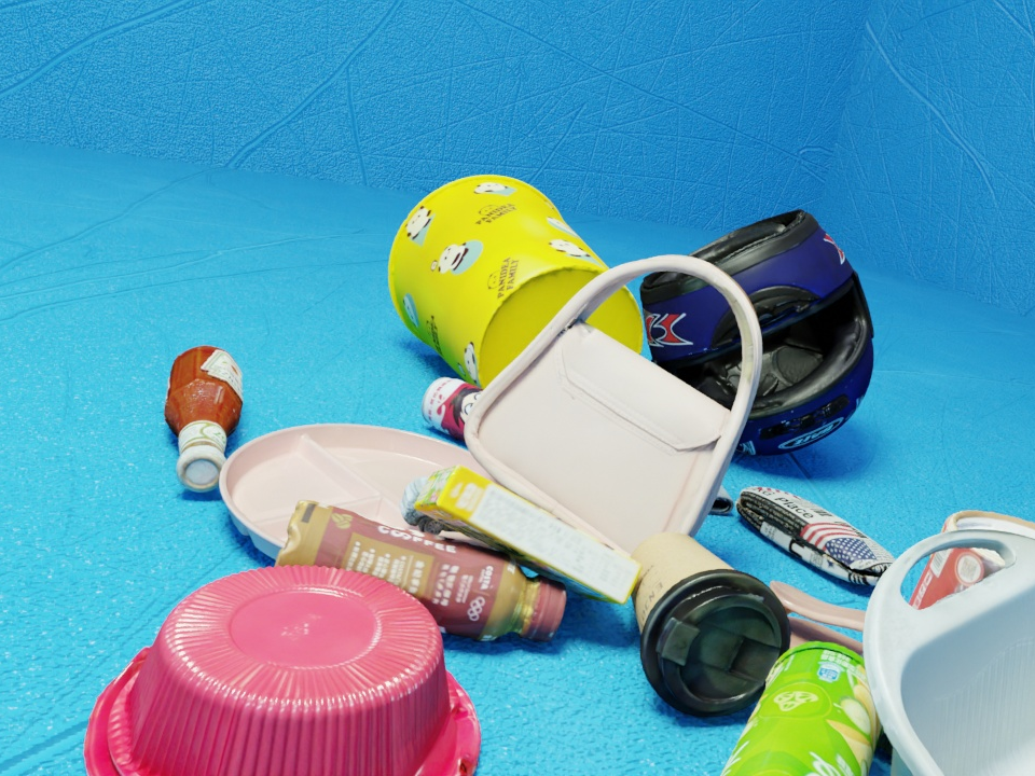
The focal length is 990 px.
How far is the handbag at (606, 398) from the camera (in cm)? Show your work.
Edge pixels: (707, 261), (558, 518)
Physical span ≈ 23.0 cm
Apparent span = √((707 − 558)² + (518 − 261)²) = 297 px
Distance from the camera = focal length × physical span ÷ apparent span = 990 × 23.0 ÷ 297 = 76.7 cm
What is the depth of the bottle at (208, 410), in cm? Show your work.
Edge pixels: (214, 346), (188, 489)
Physical span ≈ 11.8 cm
Apparent span = √((214 − 188)² + (489 − 346)²) = 145 px
Distance from the camera = focal length × physical span ÷ apparent span = 990 × 11.8 ÷ 145 = 80.6 cm
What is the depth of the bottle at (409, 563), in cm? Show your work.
Edge pixels: (288, 528), (560, 624)
Physical span ≈ 17.9 cm
Apparent span = √((560 − 288)² + (624 − 528)²) = 288 px
Distance from the camera = focal length × physical span ÷ apparent span = 990 × 17.9 ÷ 288 = 61.5 cm
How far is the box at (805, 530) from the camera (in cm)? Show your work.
Edge pixels: (740, 493), (882, 573)
Physical span ≈ 14.2 cm
Apparent span = √((882 − 740)² + (573 − 493)²) = 163 px
Distance from the camera = focal length × physical span ÷ apparent span = 990 × 14.2 ÷ 163 = 86.2 cm
